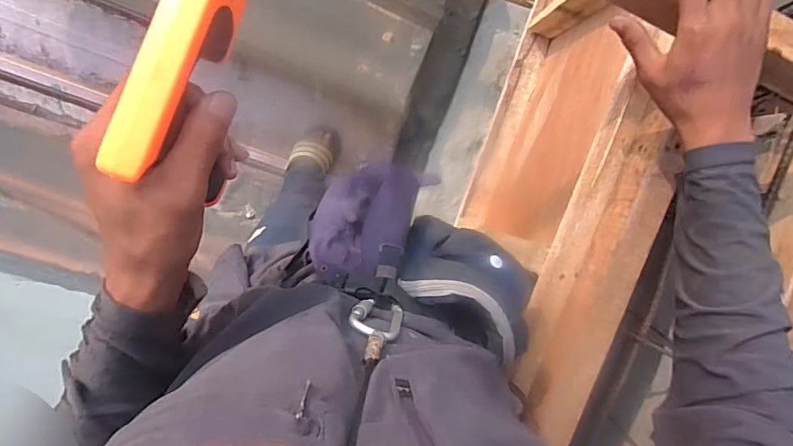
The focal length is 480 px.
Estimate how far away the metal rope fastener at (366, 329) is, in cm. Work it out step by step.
Edge pixels: (351, 312), (401, 325)
True size ≈ 4.1 cm
Size in the image = √((401 - 351)² + (325 - 312)²) = 52 px
Depth = focal length × true size / size in the image = 480 × 4.1 / 52 = 37.8 cm
